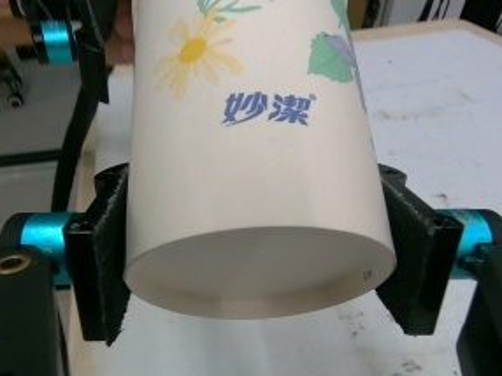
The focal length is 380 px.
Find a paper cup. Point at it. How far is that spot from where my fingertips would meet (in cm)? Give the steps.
Where the fingertips would meet: at (245, 239), depth ≈ 11.2 cm
Paper cup: at (260, 239), depth ≈ 7.2 cm
Ahead = object depth - fingertip depth = 7.2 - 11.2 = -4.0 cm
Right of the fingertips ≈ 0.0 cm
Down from the fingertips ≈ -0.3 cm
Total distance = √(ahead² + right² + down²) = √((-4.0)² + 0.0² + (-0.3)²) = 4.0 cm
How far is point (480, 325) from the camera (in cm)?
7.4
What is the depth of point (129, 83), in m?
0.456
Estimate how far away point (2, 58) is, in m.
2.053
